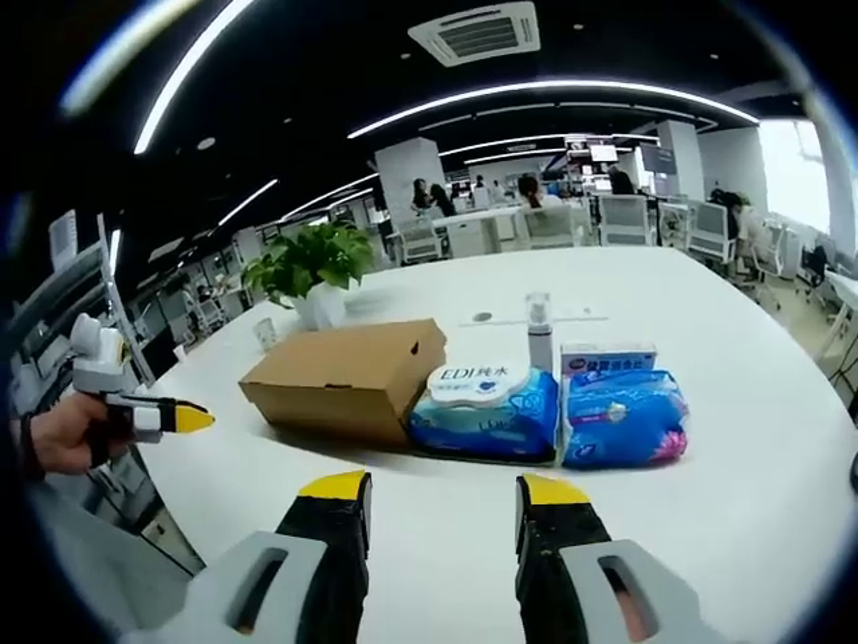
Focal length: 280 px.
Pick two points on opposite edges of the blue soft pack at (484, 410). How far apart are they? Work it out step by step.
Real span ≈ 9.4 cm
Endpoints: (482, 457), (486, 366)
Span in pixels = √((486 − 482)² + (457 − 366)²) = 91 px
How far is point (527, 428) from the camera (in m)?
0.24
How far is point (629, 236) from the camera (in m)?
2.01
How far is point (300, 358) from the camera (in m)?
0.37
